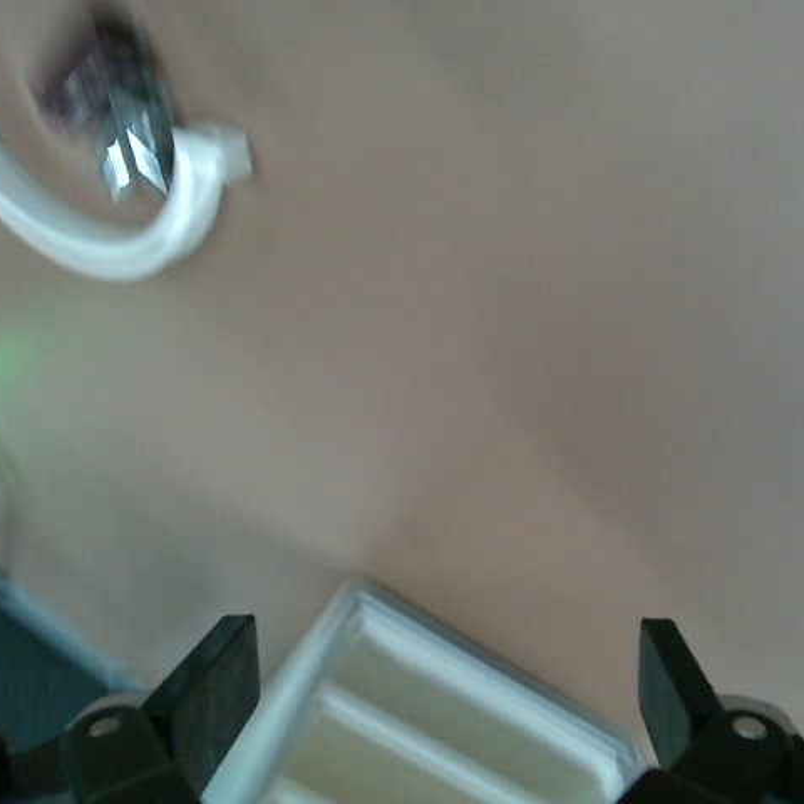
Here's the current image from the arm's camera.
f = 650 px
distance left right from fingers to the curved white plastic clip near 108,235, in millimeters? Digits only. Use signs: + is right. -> -216
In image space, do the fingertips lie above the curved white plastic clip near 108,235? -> no
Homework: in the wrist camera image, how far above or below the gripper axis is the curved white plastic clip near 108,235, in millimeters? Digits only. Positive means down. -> -145
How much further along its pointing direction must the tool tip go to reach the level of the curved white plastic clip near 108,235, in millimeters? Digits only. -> 230
